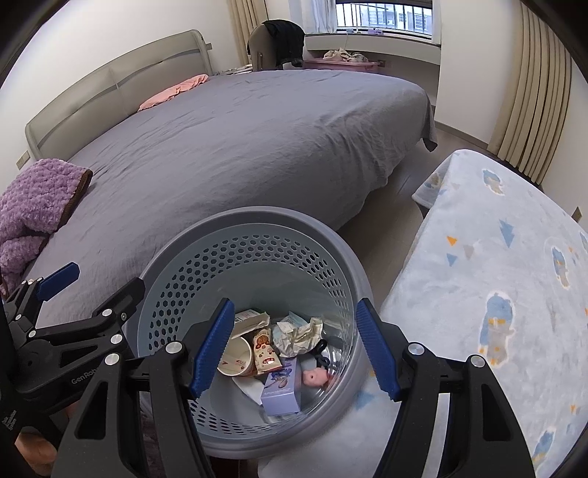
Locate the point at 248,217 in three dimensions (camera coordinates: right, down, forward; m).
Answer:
(-0.057, -0.041, 0.271)

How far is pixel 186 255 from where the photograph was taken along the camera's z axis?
27.6cm

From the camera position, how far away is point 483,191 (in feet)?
0.91

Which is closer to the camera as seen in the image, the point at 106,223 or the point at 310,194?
the point at 106,223

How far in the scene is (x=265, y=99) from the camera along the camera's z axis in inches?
22.87

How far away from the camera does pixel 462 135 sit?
4.219ft

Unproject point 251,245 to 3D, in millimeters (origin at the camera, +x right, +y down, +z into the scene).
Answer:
(-60, -8, 304)

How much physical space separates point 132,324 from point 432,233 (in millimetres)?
370

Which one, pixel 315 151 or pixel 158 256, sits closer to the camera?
pixel 158 256

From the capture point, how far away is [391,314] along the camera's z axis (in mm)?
188

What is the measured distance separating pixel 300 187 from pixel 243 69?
6.430 ft

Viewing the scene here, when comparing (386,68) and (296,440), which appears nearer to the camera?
(296,440)

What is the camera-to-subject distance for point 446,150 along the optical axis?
1192 millimetres

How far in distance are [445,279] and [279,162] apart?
307mm

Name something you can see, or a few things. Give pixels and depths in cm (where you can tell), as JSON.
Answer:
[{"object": "purple box", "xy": [281, 392], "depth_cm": 23.8}, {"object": "light blue cloth", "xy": [496, 276]}]

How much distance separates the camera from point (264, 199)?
14.21 inches

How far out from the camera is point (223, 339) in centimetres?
9.7

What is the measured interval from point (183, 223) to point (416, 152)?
4.590 ft
